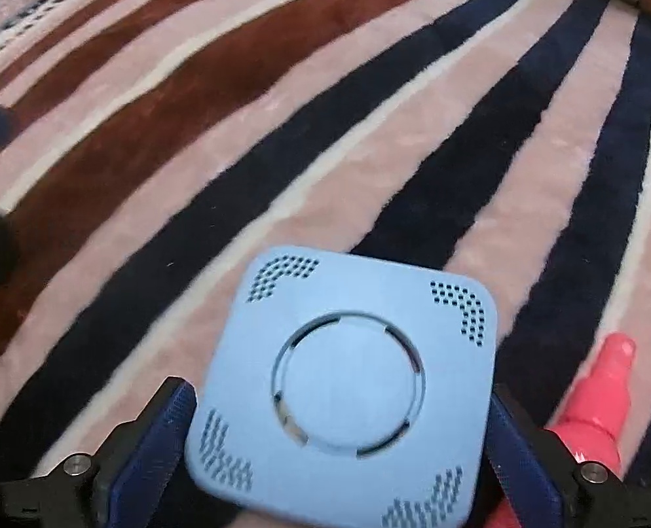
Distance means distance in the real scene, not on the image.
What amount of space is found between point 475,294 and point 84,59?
34.3 centimetres

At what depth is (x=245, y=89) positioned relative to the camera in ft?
0.692

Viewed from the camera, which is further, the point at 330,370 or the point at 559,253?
the point at 559,253

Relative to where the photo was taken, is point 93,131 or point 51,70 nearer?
point 93,131

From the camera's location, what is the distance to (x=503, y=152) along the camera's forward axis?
0.173m

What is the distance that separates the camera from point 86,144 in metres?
0.204

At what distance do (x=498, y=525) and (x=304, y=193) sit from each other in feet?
0.470

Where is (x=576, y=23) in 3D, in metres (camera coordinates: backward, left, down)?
(-0.247, -0.210, -0.207)

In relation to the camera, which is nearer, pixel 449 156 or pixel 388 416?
pixel 388 416

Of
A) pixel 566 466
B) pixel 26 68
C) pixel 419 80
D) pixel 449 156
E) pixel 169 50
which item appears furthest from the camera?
pixel 26 68

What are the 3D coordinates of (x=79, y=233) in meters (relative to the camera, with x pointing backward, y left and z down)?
(-0.171, 0.120, -0.016)

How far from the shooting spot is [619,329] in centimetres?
12.6

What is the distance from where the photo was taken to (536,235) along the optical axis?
150 millimetres

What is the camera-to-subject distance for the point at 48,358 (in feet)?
0.461

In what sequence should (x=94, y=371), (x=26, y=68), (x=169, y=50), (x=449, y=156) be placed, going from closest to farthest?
1. (x=94, y=371)
2. (x=449, y=156)
3. (x=169, y=50)
4. (x=26, y=68)

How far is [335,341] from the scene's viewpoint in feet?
0.348

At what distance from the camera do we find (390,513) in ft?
0.272

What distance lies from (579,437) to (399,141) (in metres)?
0.144

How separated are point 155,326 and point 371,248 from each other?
0.290ft

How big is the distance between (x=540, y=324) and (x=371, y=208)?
81 millimetres

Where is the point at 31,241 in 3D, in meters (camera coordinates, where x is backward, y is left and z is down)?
(-0.173, 0.156, -0.013)

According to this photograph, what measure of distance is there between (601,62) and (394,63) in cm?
16.4

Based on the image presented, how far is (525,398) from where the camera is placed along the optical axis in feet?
0.393
